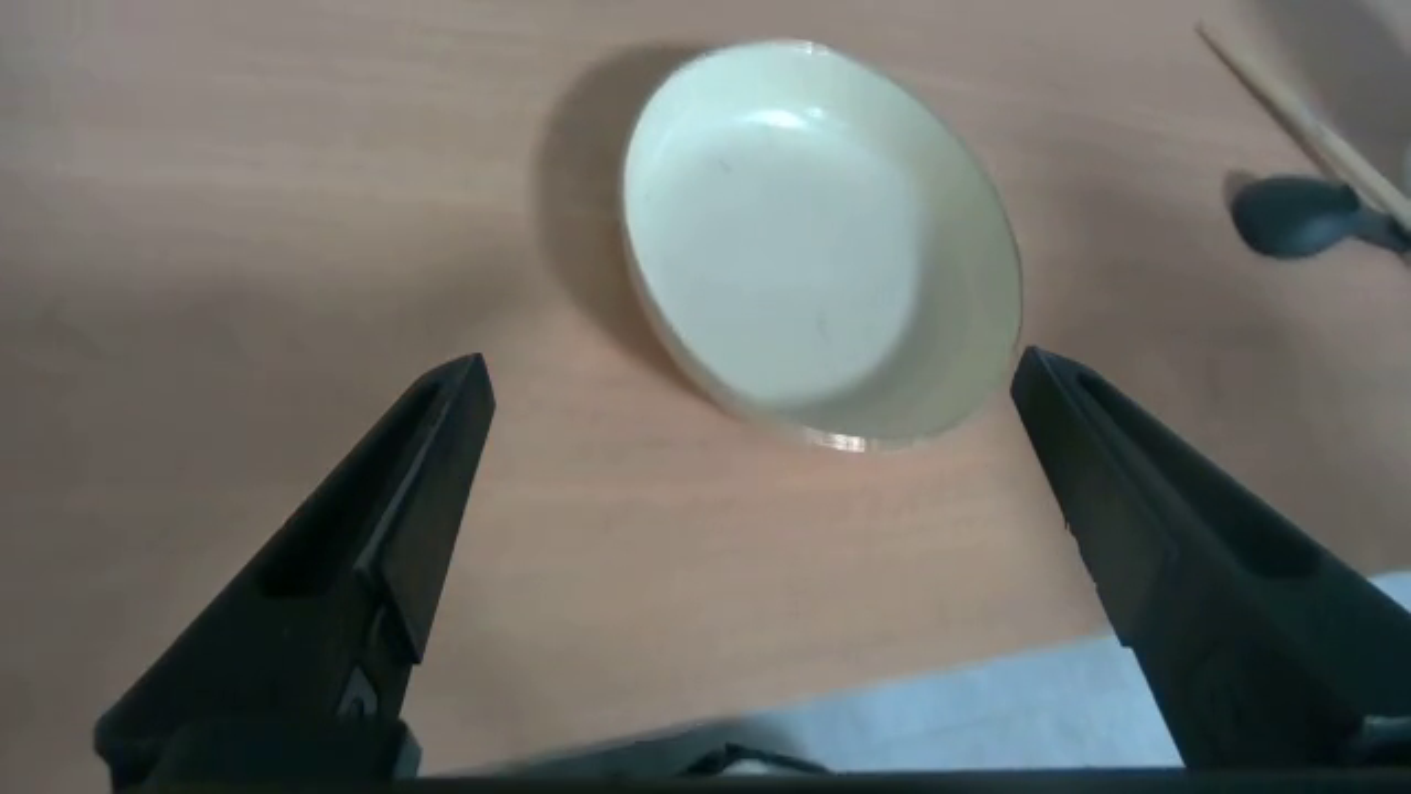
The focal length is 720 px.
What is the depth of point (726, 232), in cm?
23.8
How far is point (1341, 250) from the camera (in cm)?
37.2
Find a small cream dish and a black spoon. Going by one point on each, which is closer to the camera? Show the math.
Small cream dish: at (821, 232), depth ≈ 25.2 cm
Black spoon: at (1301, 215), depth ≈ 33.2 cm
Depths: 25.2 < 33.2
Closer: small cream dish
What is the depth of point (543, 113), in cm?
22.9
